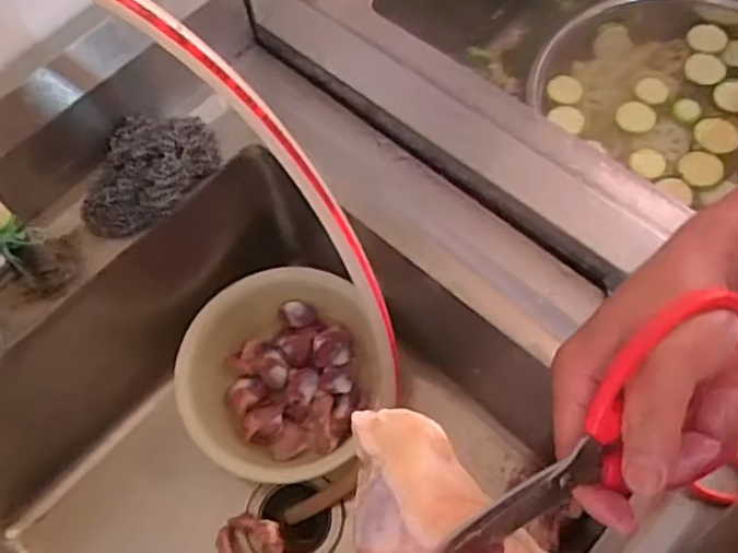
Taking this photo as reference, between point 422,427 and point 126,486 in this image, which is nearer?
point 422,427

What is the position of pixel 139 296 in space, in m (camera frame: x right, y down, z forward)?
(-0.327, 0.029, 1.016)

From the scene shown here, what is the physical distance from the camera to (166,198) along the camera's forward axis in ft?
2.234

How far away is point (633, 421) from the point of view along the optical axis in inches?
11.70

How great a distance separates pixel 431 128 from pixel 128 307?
543mm

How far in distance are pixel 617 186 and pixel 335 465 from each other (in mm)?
449

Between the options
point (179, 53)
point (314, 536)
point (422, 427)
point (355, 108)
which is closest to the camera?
point (422, 427)

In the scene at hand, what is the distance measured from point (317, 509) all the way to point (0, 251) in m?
0.455

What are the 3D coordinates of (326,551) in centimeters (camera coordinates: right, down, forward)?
(-5.1, 33.0, 84.8)

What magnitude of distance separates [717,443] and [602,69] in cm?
75.2

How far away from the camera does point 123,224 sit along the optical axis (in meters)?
0.703

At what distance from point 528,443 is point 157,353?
0.560 m

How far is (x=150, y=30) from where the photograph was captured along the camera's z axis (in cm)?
45.0

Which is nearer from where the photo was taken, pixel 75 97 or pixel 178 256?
pixel 75 97

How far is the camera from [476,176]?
68.9cm

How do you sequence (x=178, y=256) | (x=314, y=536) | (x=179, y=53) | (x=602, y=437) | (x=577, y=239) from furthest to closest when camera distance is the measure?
(x=178, y=256)
(x=314, y=536)
(x=577, y=239)
(x=179, y=53)
(x=602, y=437)

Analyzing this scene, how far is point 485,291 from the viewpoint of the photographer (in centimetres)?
64.5

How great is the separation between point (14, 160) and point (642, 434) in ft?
2.040

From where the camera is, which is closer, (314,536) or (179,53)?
(179,53)

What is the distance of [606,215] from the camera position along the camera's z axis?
637 mm

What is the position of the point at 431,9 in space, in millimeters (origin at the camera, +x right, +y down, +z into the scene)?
(110, -468, 1235)

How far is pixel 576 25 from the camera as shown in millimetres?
943

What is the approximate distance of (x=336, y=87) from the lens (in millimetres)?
745
